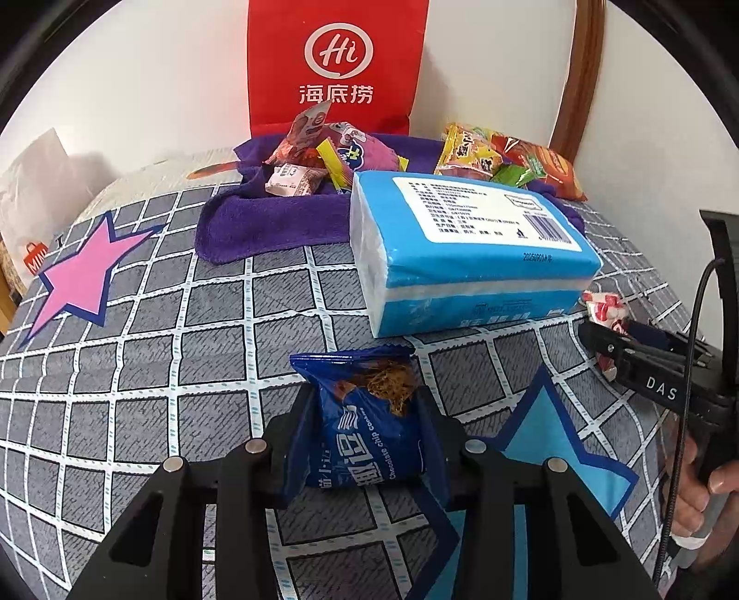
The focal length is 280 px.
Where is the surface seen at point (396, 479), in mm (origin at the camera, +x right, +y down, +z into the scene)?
(12, 60, 95)

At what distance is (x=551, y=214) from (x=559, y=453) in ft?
0.505

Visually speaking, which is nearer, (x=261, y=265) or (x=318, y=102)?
(x=261, y=265)

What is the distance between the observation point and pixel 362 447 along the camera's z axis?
94 mm

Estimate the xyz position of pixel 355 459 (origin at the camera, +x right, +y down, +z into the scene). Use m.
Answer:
(-0.003, 0.050, 0.094)

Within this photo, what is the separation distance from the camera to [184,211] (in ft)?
0.714

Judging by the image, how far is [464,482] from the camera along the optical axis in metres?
0.064

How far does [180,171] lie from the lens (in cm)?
30.1

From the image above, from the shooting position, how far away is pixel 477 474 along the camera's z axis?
6.4 centimetres

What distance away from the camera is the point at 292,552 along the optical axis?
0.246 ft

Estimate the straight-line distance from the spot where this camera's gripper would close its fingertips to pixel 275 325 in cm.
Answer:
5.9

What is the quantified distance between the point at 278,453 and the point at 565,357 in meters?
0.176

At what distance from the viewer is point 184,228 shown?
0.665 ft

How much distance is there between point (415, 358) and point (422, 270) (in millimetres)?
46

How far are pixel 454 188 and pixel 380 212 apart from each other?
0.059 meters

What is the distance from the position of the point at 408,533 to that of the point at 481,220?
0.146m

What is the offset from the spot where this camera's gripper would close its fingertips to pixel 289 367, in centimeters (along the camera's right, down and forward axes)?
(-3.5, -1.2, 0.1)

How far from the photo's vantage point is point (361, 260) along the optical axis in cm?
16.0

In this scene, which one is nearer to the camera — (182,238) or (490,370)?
(490,370)

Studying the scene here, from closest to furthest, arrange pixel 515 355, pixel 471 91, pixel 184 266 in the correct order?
pixel 515 355, pixel 184 266, pixel 471 91

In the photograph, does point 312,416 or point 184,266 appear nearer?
point 312,416

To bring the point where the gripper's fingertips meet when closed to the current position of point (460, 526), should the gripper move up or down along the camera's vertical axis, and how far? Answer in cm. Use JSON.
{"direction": "down", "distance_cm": 4.7}

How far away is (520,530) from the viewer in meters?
0.083

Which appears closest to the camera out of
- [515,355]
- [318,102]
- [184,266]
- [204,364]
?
[204,364]

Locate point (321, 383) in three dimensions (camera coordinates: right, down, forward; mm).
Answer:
(-16, 24, 106)

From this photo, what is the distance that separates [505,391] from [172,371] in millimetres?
174

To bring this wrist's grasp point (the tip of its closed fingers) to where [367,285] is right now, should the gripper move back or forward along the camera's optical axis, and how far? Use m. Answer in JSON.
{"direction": "forward", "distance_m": 0.020}
